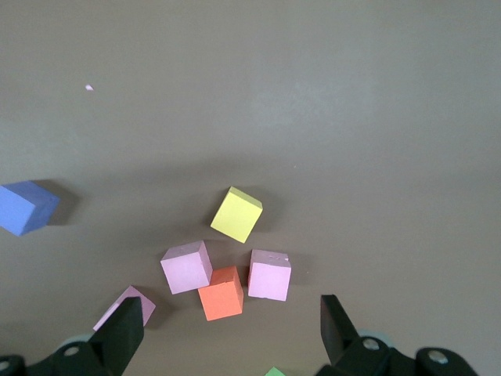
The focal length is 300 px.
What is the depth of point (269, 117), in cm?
49.4
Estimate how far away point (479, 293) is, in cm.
55.0
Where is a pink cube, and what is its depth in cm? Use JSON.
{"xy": [270, 266], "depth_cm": 47.7}
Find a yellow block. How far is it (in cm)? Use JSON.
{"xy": [237, 215], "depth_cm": 46.3}
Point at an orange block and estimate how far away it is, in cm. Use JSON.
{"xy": [221, 298], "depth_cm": 48.5}
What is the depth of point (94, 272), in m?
0.54
